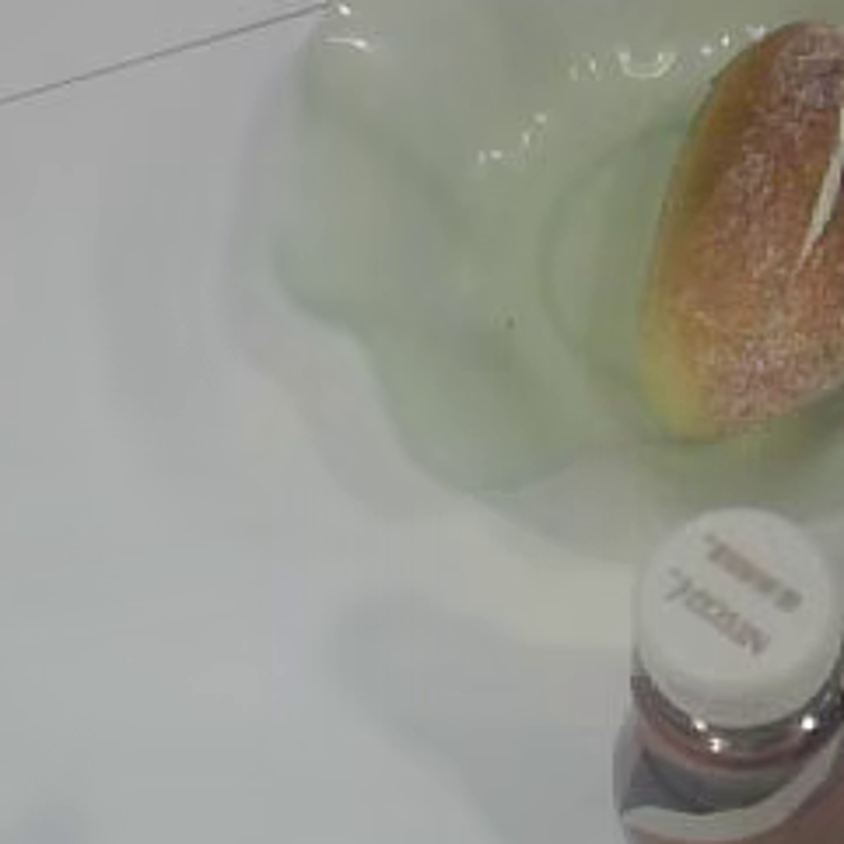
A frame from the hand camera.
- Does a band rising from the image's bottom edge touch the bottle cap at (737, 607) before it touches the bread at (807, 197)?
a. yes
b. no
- a. yes
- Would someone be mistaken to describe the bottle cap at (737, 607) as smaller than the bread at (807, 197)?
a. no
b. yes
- a. no
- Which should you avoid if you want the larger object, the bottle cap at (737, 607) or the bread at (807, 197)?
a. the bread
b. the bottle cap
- b. the bottle cap
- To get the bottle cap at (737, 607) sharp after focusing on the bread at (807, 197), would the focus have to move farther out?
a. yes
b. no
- b. no
